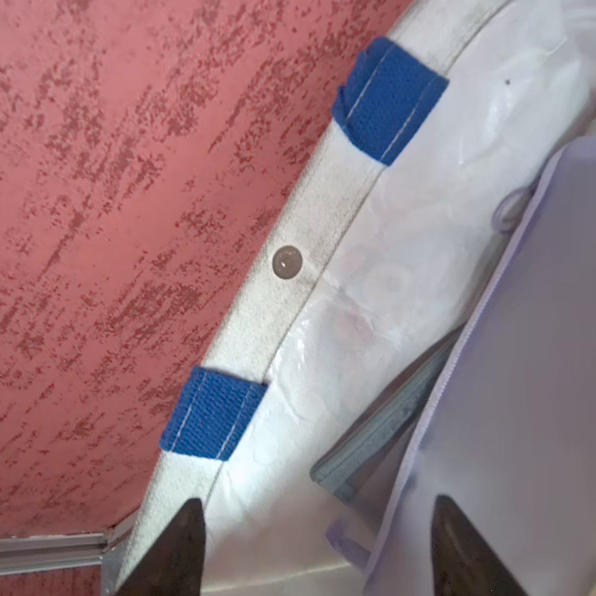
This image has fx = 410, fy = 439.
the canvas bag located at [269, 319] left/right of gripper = left
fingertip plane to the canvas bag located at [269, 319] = 9 centimetres
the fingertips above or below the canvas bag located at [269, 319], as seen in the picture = below
